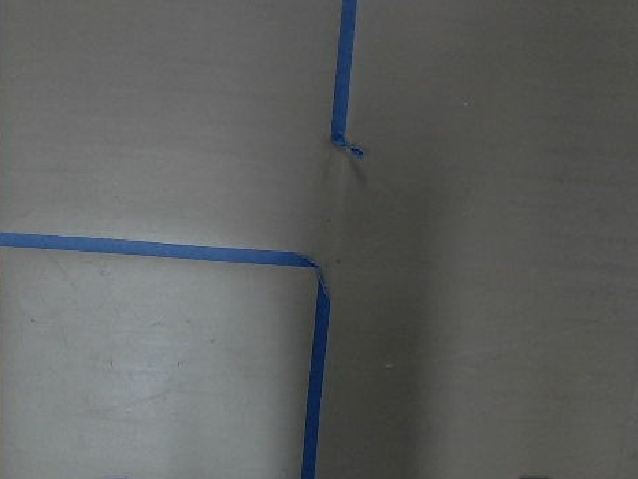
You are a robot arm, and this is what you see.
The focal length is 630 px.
Depth reading at the spot at pixel [4, 357]? Tell me briefly.
Looks like 448 mm.
Depth reading at the spot at pixel [353, 251]? Tell me briefly.
Looks like 456 mm.
Depth reading at the spot at pixel [509, 112]? Tell me briefly.
Looks like 452 mm.
